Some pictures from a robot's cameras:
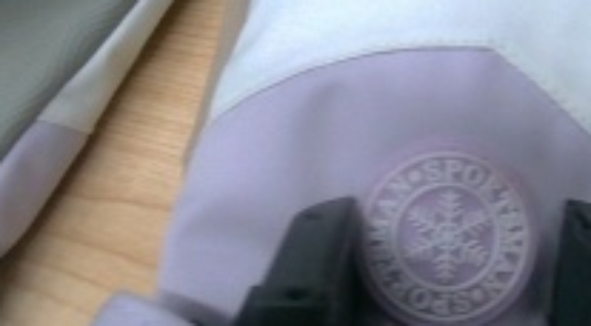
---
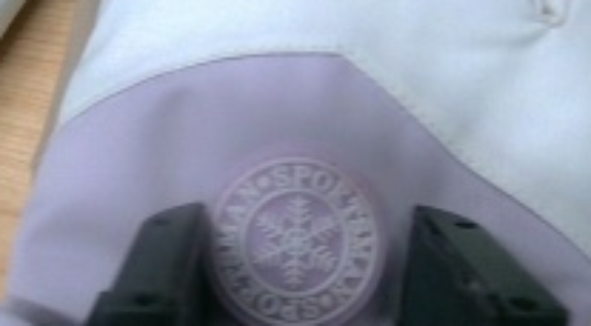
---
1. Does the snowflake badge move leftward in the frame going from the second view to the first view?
No
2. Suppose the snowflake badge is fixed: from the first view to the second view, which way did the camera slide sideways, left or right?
Right
